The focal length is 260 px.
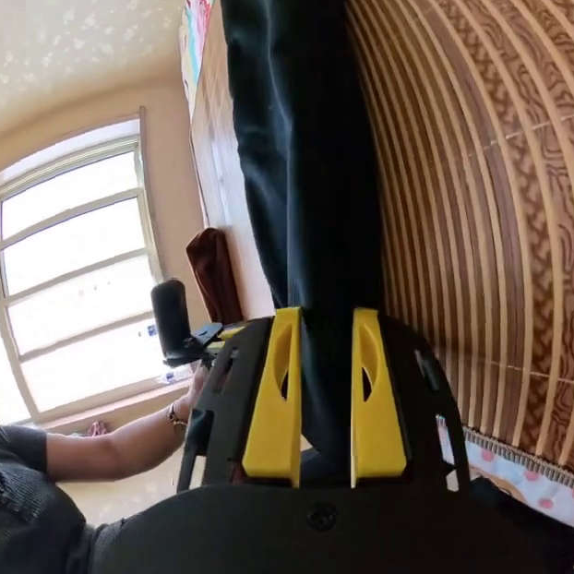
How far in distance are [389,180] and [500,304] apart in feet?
0.233

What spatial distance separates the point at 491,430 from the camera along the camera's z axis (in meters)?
0.072

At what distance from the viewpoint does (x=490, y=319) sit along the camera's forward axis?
2.84 inches

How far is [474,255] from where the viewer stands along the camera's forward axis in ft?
0.247

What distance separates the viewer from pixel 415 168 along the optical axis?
92 millimetres

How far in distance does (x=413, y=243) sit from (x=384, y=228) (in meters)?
0.019

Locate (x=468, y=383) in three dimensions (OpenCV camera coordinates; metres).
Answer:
(0.073, 0.038, 0.084)

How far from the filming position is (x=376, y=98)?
9.9 cm

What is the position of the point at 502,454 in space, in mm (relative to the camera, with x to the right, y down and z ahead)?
(85, 65, 65)

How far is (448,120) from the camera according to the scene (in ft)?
0.231

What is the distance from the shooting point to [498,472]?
2.60 inches

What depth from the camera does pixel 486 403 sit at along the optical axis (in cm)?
7.5

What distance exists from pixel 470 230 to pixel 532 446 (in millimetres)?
83

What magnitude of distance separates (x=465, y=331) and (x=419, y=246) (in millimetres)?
40

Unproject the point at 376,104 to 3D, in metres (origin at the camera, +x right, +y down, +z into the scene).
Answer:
(0.039, -0.086, 0.101)

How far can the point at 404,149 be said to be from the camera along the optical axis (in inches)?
3.71

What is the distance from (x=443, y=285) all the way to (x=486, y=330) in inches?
0.98

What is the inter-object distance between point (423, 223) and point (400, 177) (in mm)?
24
